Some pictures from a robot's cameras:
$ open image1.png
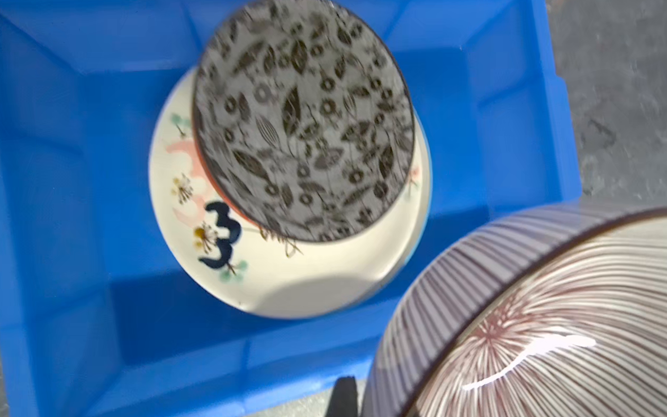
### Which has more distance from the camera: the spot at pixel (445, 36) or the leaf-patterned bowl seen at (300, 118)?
The spot at pixel (445, 36)

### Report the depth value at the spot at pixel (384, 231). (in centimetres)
28.4 centimetres

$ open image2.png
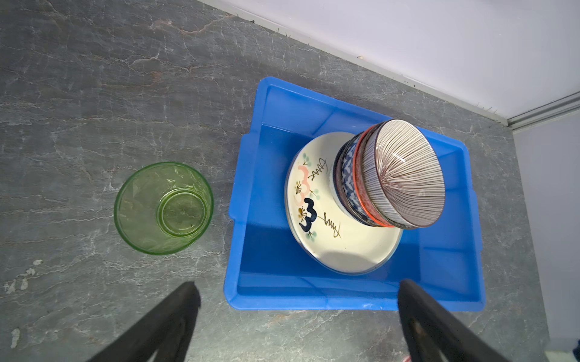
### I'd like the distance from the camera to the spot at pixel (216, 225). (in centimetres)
29.2 centimetres

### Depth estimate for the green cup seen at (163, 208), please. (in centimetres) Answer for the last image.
27.2 centimetres

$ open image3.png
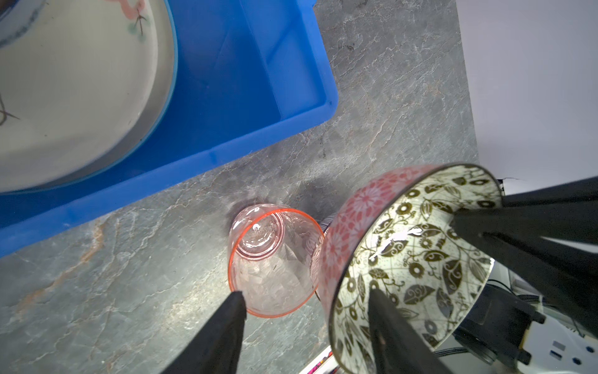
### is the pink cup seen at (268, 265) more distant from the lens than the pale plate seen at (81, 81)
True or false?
True

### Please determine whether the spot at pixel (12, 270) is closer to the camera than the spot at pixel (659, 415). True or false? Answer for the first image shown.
False

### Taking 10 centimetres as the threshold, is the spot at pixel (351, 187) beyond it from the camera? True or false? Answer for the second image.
True

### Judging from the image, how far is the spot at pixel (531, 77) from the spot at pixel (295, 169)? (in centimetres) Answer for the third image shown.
42.8 centimetres

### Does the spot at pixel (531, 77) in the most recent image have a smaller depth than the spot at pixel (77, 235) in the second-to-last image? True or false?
False

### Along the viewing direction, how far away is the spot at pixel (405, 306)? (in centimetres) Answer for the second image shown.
9.1 centimetres

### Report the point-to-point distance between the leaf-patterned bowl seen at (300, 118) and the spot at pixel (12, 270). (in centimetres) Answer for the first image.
16.7 centimetres

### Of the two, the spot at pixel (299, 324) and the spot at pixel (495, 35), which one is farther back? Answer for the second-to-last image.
The spot at pixel (495, 35)

